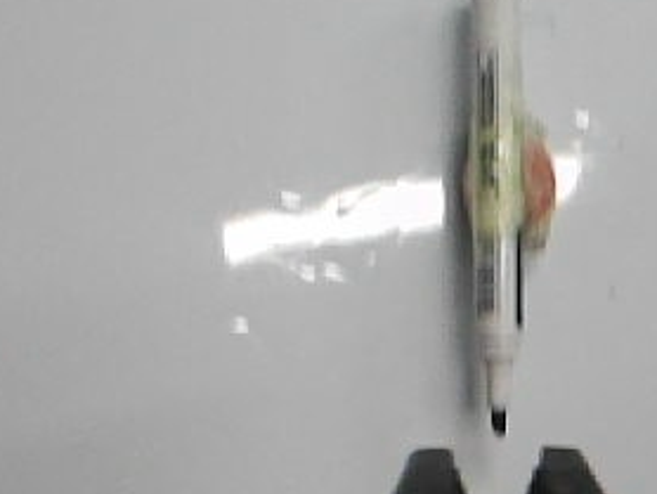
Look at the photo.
Distance of the surface at 107,265 from the lens?
(A) 34.2 cm
(B) 75.0 cm
(A)

Not the pixel distance, the real one: how far is the surface at 414,322 from the surface at 480,476?
(A) 5.1 cm
(B) 2.8 cm
(A)

Please tell me the depth of the surface at 535,455 as seen from the camera.
(A) 57.6 cm
(B) 35.6 cm
(B)

depth of the surface at 480,476
(A) 16.7 cm
(B) 35.4 cm
(B)

